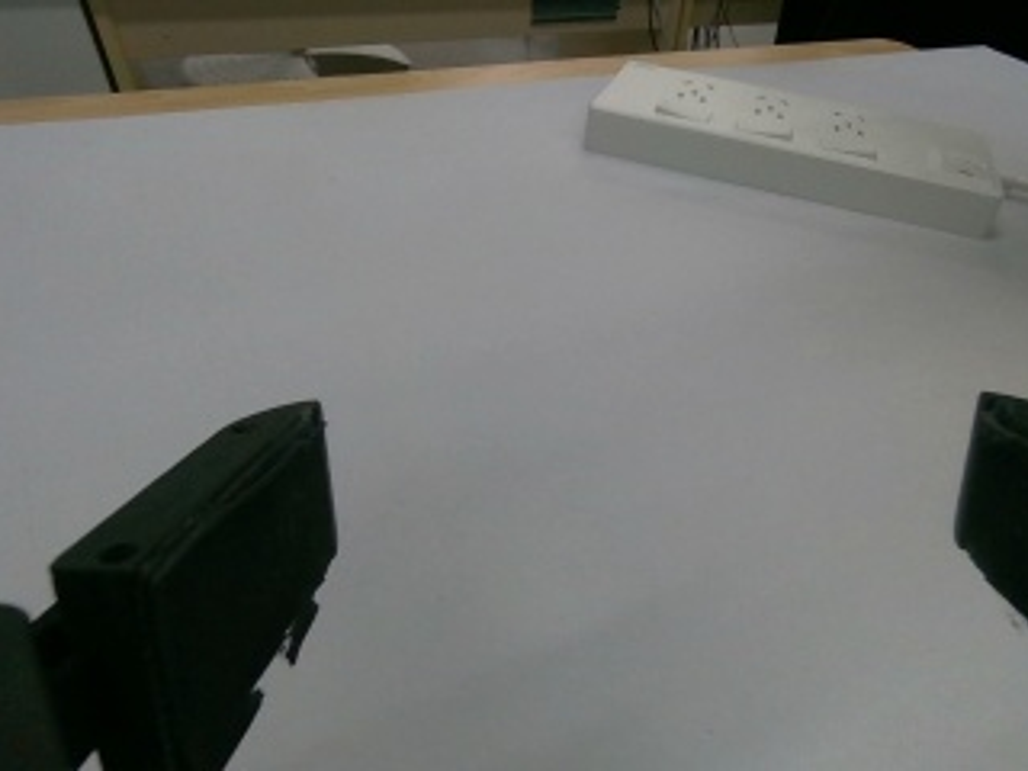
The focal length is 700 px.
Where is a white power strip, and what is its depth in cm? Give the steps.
Location: (894, 168)
Edge pixels: (595, 100), (1000, 190)
Size in pixels = √((1000 − 595)² + (190 − 100)²) = 415 px
Physical size ≈ 21.1 cm
Depth = focal length × physical size ÷ size in pixels = 700 × 21.1 ÷ 415 = 35.6 cm
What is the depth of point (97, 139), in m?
0.348
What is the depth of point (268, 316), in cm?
25.7
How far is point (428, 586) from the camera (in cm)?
18.0
